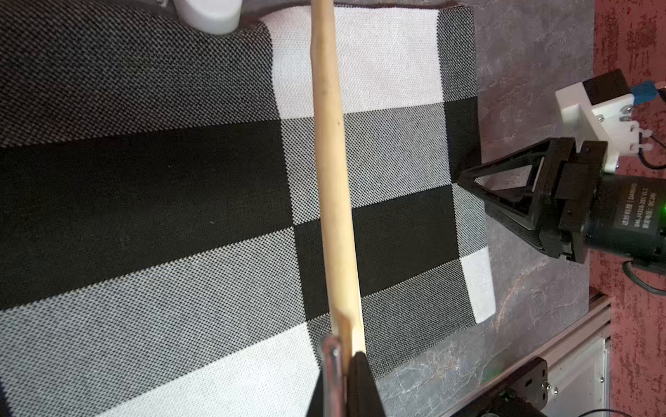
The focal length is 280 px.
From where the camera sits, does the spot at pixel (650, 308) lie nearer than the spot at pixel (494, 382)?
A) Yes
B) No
B
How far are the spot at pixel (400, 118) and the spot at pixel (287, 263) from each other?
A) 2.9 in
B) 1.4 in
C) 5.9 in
C
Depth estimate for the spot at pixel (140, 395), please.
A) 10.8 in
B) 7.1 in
B
